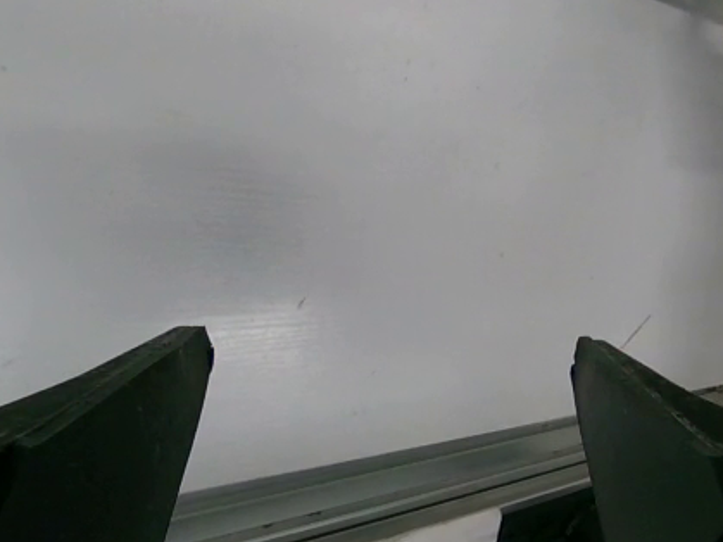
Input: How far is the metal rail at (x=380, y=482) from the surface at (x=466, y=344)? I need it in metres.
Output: 0.114 metres.
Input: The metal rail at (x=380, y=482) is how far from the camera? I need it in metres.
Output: 0.470 metres.
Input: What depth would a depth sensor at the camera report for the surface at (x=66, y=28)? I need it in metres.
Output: 0.285 metres.
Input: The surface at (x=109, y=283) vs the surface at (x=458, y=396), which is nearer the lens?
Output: The surface at (x=109, y=283).
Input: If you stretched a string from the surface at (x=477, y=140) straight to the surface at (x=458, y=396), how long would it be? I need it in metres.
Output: 0.176 metres.
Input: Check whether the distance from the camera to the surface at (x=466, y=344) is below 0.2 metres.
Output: No.
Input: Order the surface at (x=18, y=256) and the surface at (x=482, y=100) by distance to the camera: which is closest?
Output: The surface at (x=18, y=256).
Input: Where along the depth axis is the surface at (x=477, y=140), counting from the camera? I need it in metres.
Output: 0.410 metres.
